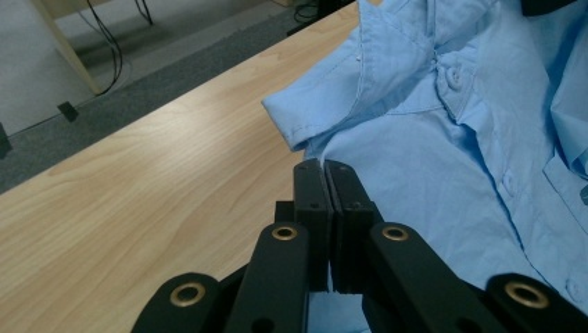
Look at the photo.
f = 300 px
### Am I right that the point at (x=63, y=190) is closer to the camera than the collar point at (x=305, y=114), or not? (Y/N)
N

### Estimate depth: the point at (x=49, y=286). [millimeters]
192

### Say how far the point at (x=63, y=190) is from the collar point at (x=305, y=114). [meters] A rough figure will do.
0.23

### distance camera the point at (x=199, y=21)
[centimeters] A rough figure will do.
169

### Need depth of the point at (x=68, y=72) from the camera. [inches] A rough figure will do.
55

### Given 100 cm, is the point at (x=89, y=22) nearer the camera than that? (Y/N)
N

